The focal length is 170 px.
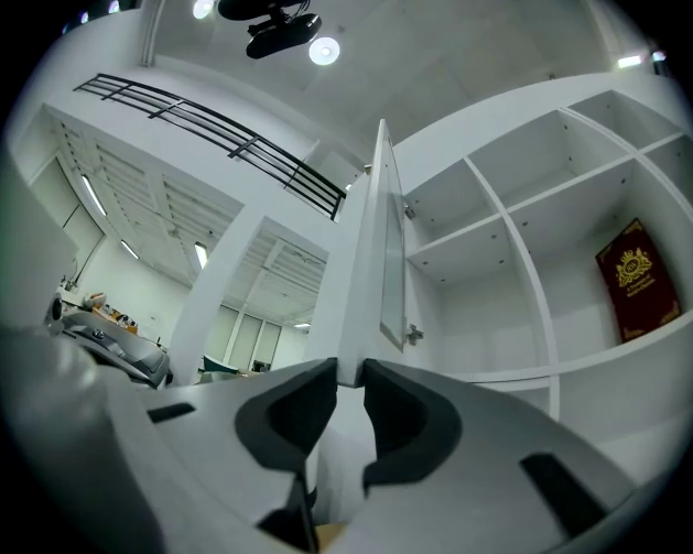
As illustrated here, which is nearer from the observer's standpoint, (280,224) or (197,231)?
(280,224)

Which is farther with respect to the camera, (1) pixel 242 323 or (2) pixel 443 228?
(1) pixel 242 323

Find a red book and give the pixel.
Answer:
(634, 275)

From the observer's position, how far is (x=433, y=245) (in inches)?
15.93

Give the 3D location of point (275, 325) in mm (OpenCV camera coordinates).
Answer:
(-2873, 1971, 6366)

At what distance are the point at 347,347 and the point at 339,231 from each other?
6.367ft

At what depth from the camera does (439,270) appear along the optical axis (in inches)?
19.22

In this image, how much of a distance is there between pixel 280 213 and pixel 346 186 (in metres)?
2.81

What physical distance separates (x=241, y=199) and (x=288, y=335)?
603.7cm

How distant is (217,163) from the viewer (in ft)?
4.15

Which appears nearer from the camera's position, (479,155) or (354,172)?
(479,155)

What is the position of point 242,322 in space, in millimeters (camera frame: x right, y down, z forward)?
(-3930, 1710, 5646)

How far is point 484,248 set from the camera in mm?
364

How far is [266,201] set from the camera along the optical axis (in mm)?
1516

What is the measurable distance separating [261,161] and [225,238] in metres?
1.46

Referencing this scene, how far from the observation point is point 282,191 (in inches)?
65.45

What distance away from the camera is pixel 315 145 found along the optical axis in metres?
3.04

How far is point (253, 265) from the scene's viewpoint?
2.71 meters
